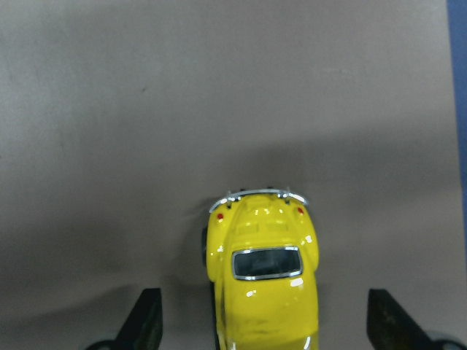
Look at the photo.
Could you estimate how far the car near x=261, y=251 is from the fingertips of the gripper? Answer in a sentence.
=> The car near x=261, y=251 is 47 millimetres away.
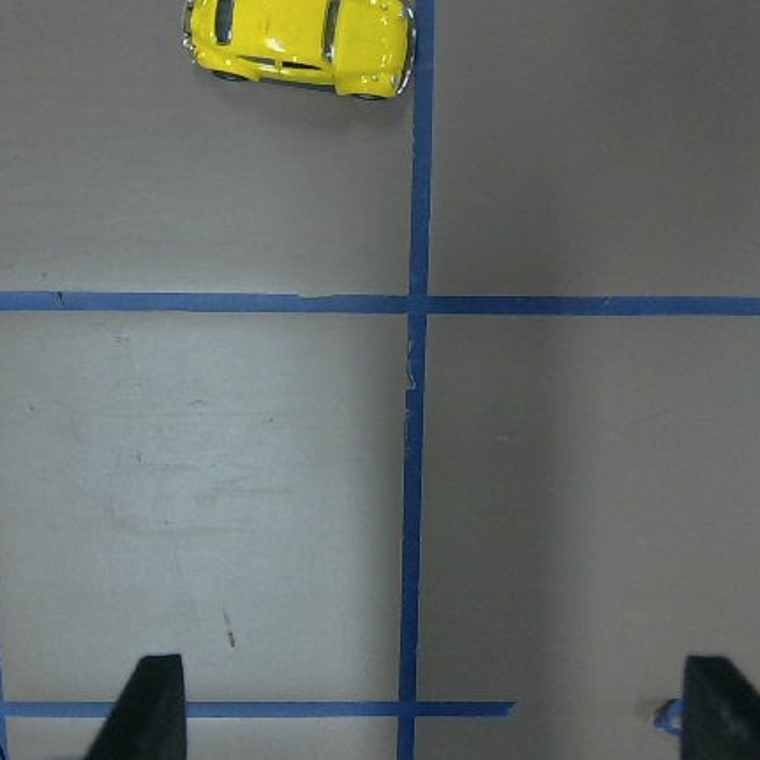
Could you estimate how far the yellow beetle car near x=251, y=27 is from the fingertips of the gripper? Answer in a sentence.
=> The yellow beetle car near x=251, y=27 is 329 millimetres away.
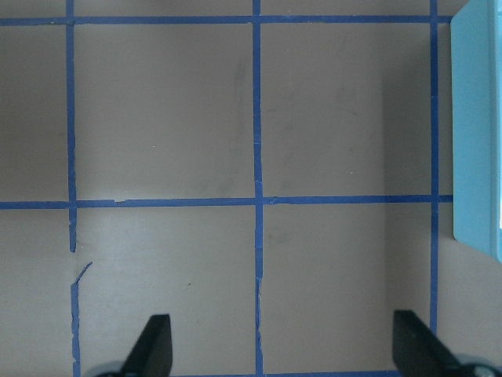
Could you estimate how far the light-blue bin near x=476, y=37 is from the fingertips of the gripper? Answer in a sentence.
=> The light-blue bin near x=476, y=37 is 432 millimetres away.
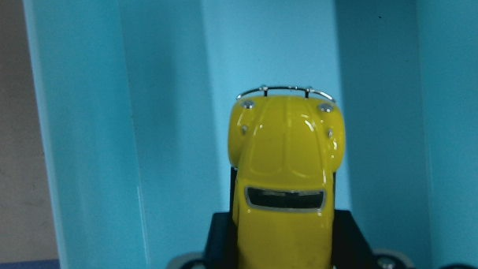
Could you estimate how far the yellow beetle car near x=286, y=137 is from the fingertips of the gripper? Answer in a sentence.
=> The yellow beetle car near x=286, y=137 is 52 millimetres away.
